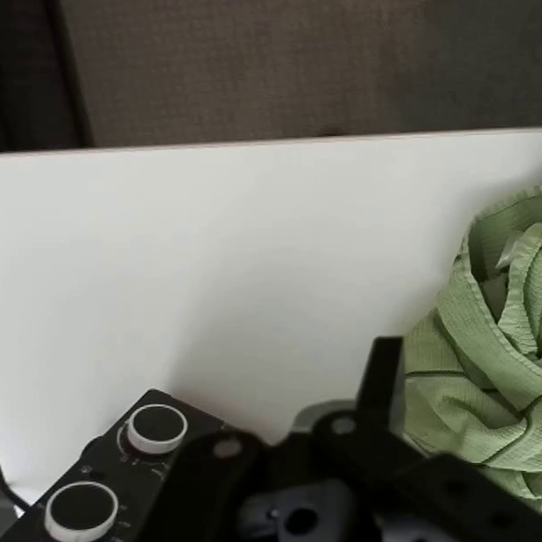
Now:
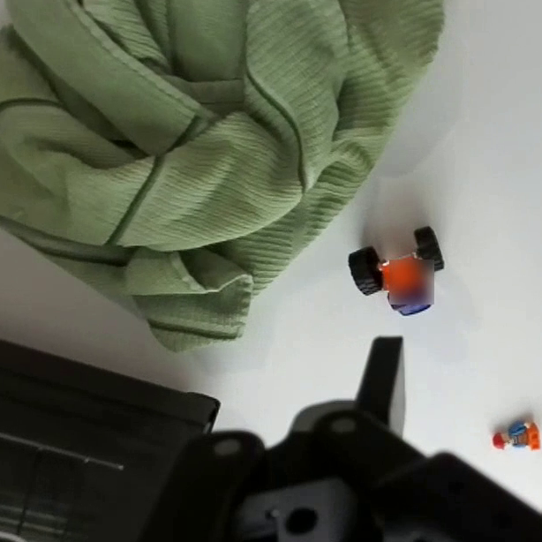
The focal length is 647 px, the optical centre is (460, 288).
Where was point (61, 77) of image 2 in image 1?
[467, 355]
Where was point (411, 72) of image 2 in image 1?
out of view
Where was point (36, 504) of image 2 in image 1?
out of view
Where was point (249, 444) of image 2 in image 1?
on the gripper
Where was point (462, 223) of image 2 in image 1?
out of view
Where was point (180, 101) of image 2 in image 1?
out of view
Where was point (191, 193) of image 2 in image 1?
out of view
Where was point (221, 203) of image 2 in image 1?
out of view
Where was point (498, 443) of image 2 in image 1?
out of view
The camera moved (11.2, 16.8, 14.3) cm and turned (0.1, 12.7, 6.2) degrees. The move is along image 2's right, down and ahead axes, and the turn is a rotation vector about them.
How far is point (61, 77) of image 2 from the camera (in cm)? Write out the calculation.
Same point in image 1: (467, 355)
Lens distortion: small
Without the rotation = (467, 355) rotated by (-0.1, -12.7, -6.2) degrees = (329, 364)
Shift in y = 364 - 77 = 287 px
Pixels from centre = 364 - 288 = 76 px
Depth = (focal length × move down - pixels from centre × move ahead) / shift = (647 × 16.8 - 76 × 14.3) / 287 = (10869.6 - 1086.8) / 287 = 9782.8 / 287 = 34.1 cm
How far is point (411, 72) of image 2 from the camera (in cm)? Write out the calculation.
Same point in image 1: out of view, so can't triangulate
Estimated depth ≈ 36.6 cm
